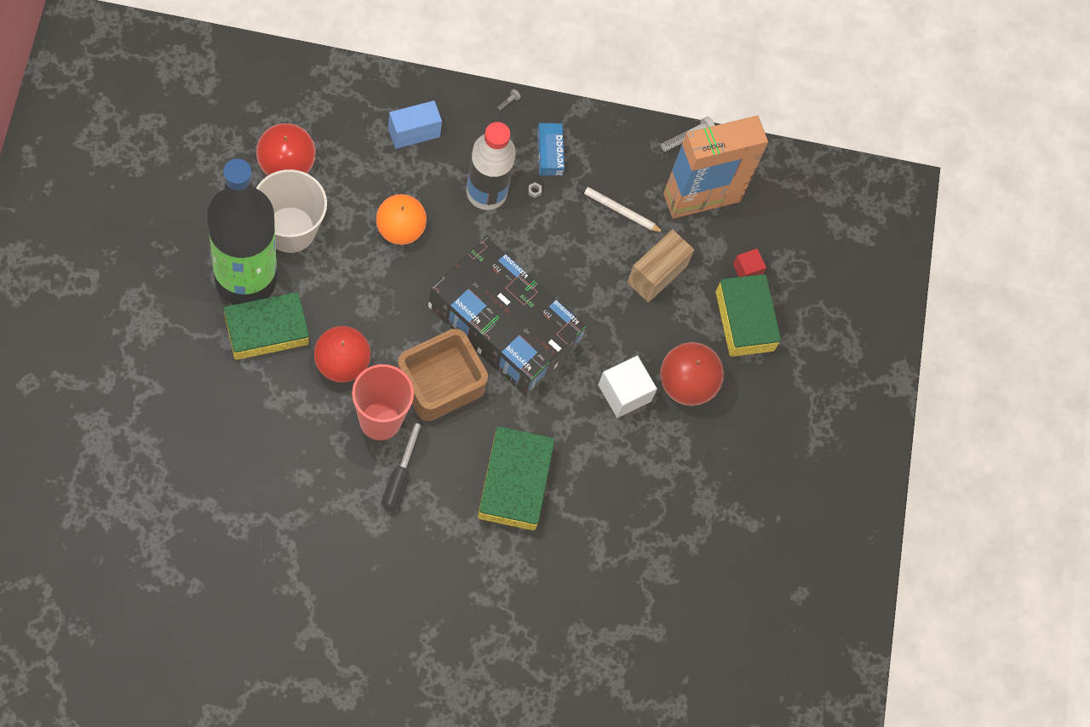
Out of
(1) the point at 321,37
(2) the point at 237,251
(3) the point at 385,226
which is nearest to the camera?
(2) the point at 237,251

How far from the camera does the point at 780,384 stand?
250.8 cm

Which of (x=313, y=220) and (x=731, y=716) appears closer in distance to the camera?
(x=731, y=716)

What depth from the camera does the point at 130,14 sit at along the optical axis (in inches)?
101.98

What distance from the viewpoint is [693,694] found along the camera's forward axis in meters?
2.358

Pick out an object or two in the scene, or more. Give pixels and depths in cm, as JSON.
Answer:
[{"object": "sponge", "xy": [748, 315], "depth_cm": 249.4}, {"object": "block", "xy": [415, 124], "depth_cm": 252.8}]

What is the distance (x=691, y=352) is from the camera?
2435 millimetres

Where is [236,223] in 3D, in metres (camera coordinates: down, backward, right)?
(-0.158, -2.270, -0.348)

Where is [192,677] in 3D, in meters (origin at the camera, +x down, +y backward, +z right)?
(0.359, -2.302, -0.403)

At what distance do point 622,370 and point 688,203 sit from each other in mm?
249

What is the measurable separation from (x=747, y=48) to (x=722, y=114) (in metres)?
0.135

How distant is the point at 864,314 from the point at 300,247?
2.350 ft

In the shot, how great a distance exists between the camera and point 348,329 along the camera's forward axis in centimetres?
241.4

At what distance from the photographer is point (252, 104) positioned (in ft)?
8.414

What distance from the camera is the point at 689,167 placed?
2.448m

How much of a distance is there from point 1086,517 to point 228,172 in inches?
63.31

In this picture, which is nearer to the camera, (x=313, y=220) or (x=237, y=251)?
(x=237, y=251)

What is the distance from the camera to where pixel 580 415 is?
2464 mm
